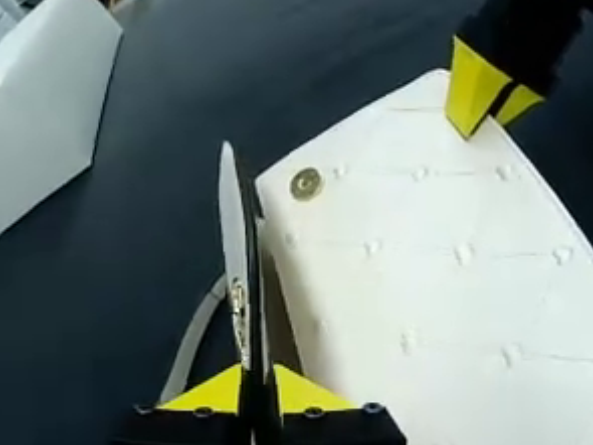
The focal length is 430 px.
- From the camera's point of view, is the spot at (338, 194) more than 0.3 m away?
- No.
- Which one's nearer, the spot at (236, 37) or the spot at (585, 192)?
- The spot at (585, 192).
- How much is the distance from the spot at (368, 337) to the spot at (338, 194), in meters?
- 0.073 m.
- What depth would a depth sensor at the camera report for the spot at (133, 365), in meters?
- 0.275 m.
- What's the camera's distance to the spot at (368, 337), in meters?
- 0.163 m.
